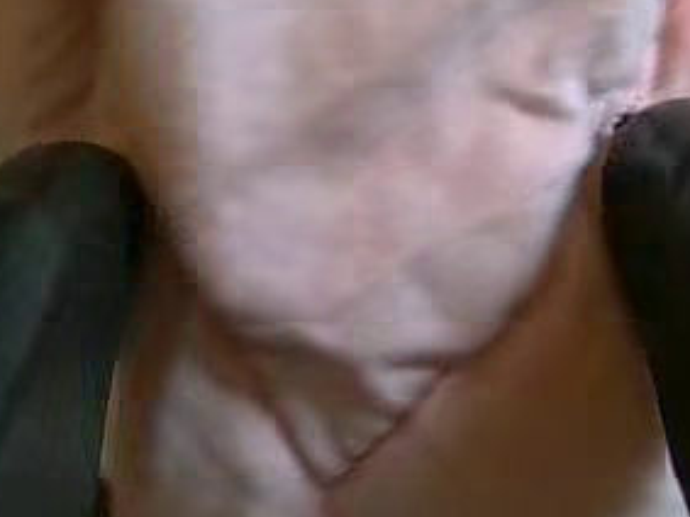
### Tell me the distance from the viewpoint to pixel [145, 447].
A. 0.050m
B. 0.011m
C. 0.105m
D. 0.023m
C

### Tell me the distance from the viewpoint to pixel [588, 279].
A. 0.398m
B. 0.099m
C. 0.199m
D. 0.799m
B

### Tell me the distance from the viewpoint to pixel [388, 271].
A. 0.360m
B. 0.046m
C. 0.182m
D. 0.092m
D

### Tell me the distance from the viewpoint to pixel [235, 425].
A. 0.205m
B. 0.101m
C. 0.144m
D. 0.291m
B

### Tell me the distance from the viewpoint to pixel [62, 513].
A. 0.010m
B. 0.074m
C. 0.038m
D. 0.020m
B

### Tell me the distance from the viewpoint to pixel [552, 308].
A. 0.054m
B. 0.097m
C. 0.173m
B

